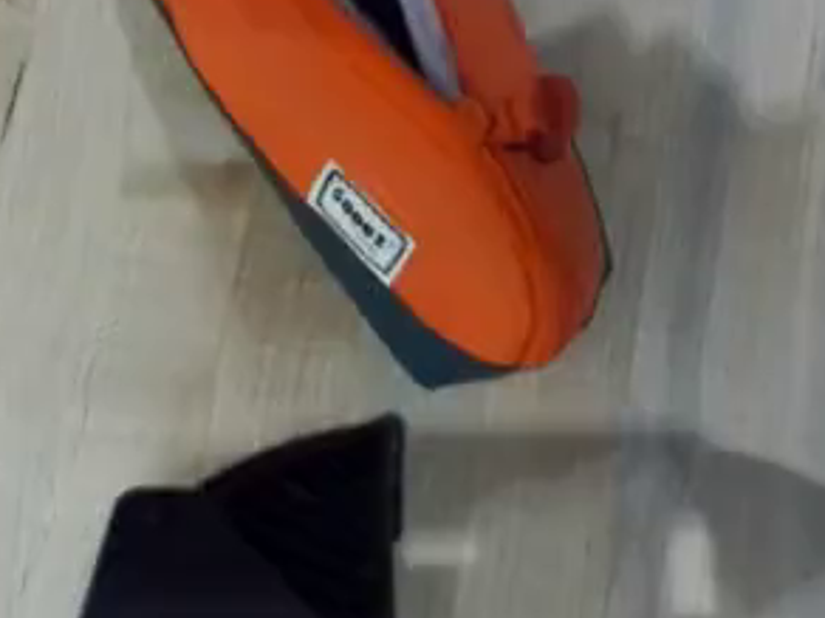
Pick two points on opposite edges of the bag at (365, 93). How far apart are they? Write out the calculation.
Actual span ≈ 8.8 cm
Edge pixels: (255, 154), (515, 11)
Span in the image = √((515 - 255)² + (154 - 11)²) = 297 px
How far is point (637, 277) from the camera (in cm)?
34.7
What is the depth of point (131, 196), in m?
0.356
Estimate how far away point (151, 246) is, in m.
0.353
